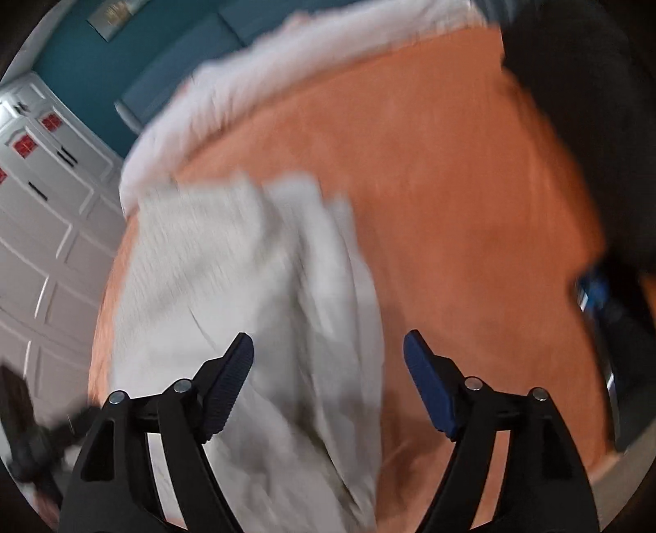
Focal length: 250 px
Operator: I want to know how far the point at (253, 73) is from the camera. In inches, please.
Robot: Roughly 22.6 inches from the viewpoint.
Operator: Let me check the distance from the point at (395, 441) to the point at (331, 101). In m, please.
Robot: Around 0.564 metres.
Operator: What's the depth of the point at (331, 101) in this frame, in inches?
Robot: Maybe 17.7 inches.
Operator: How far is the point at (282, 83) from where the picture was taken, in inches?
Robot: About 23.8 inches.
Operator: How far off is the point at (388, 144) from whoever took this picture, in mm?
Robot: Somewhere near 293 millimetres.
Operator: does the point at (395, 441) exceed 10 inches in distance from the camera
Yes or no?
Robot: No.
